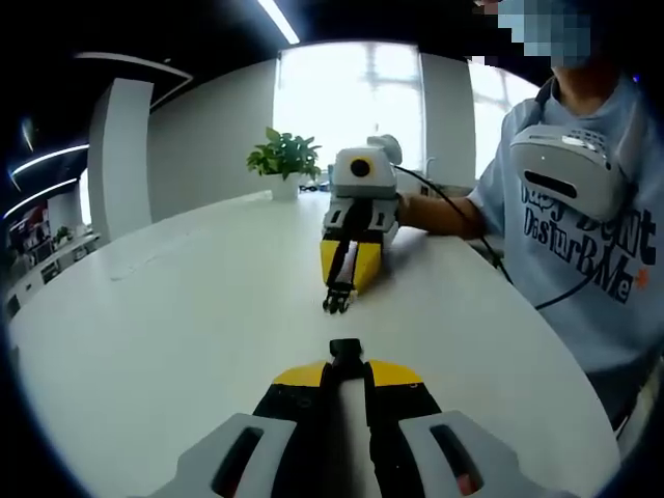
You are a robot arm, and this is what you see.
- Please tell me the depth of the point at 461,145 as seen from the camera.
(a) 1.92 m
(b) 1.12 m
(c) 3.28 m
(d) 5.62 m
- a
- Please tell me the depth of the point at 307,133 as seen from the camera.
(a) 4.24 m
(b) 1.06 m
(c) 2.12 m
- c
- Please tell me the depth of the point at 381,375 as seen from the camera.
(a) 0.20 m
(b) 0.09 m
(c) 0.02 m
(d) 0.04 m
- b
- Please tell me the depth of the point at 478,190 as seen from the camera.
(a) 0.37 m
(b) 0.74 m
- a
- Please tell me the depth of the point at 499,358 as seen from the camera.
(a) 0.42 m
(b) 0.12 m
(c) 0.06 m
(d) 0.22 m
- b
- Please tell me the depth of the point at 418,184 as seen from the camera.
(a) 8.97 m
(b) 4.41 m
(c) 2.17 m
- c
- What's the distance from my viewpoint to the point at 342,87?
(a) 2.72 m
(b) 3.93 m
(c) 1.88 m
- c
